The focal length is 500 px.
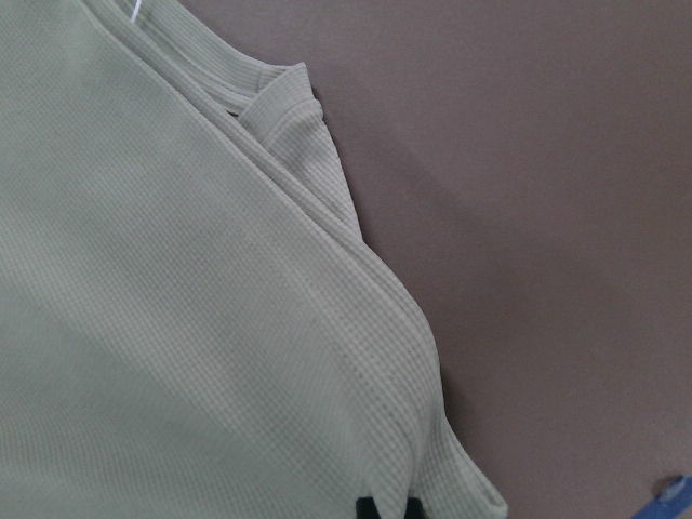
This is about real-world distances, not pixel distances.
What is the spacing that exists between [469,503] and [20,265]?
20.3 cm

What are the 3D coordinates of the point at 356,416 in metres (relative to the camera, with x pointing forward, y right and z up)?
(0.155, 0.003, -0.049)

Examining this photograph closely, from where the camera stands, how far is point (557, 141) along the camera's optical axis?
0.20m

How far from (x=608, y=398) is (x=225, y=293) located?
0.504 feet

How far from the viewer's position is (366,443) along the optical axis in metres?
0.15

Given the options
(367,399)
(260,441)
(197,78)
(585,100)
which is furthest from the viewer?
(197,78)

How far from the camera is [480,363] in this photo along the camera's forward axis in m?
0.20

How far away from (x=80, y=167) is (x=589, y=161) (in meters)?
0.22

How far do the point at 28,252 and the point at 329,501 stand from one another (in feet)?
0.54

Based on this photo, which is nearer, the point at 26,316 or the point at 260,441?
the point at 260,441

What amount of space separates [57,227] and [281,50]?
12.4 centimetres

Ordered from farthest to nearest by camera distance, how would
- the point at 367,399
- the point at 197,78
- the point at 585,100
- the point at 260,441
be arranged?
the point at 197,78, the point at 585,100, the point at 260,441, the point at 367,399

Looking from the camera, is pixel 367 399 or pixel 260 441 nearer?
pixel 367 399

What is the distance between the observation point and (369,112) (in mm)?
209

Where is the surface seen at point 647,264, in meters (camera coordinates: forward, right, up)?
(0.194, 0.116, -0.003)

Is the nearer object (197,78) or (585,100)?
(585,100)

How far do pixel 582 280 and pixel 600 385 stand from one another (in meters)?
0.04

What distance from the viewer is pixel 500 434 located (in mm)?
198

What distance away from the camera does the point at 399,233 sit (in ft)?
0.68

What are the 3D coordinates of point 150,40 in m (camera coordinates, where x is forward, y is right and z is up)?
(0.218, -0.086, 0.095)

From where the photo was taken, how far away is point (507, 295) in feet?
0.66

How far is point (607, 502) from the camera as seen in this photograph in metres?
0.19

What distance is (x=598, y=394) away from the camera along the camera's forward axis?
194 millimetres
